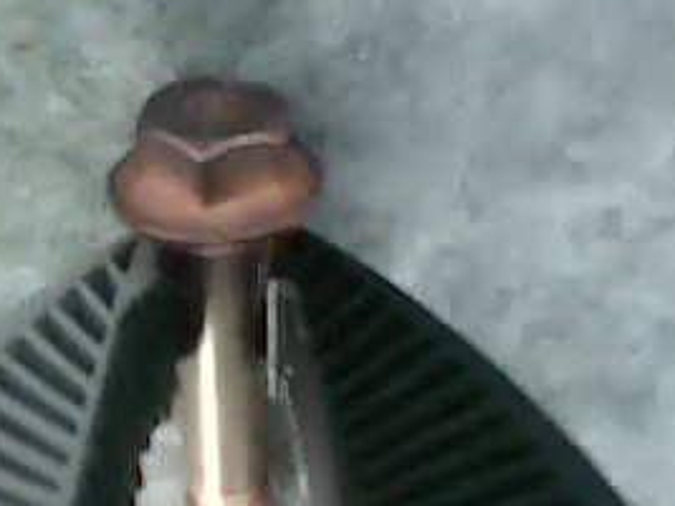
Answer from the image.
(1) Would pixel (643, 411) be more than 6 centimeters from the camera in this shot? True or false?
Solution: True
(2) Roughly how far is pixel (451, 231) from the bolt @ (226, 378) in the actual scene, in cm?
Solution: 2.7 centimeters
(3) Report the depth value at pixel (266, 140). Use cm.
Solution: 10.3 centimeters
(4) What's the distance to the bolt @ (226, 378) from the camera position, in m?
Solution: 0.116 meters
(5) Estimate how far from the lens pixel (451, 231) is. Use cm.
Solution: 11.4 centimeters
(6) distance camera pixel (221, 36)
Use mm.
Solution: 104 millimeters
